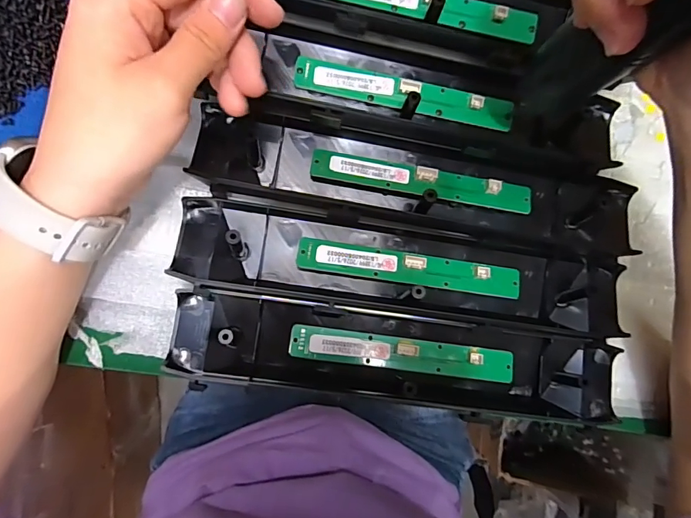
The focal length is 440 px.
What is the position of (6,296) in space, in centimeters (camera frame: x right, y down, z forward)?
(-15.2, 1.7, 20.0)

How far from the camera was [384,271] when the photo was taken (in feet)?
0.86

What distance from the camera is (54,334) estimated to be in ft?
0.78

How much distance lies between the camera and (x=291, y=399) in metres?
0.45

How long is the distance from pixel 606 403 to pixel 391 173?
0.20 metres

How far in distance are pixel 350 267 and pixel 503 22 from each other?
0.591ft

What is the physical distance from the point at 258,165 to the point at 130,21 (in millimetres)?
107

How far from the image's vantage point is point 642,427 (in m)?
0.30

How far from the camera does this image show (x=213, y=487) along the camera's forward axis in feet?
1.16

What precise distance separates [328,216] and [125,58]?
12.5cm

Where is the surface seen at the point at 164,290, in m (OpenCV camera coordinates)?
(-0.109, 0.019, 0.267)

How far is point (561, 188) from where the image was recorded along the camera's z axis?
27.9cm

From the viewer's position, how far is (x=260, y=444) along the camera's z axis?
39.2 centimetres

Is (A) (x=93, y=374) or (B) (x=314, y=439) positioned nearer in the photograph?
(B) (x=314, y=439)

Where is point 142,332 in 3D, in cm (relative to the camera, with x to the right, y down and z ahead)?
(-12.3, 4.5, 26.9)

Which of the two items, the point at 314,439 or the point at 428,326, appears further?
the point at 314,439

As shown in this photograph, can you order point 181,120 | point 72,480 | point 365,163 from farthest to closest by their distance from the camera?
point 72,480 → point 365,163 → point 181,120

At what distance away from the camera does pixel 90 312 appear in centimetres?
26.5

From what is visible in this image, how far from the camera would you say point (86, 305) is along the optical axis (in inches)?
10.37

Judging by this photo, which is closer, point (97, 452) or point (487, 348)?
point (487, 348)

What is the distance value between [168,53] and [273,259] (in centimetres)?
12.3

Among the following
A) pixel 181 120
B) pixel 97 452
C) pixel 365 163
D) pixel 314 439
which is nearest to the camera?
pixel 181 120

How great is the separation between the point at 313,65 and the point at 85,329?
8.27 inches
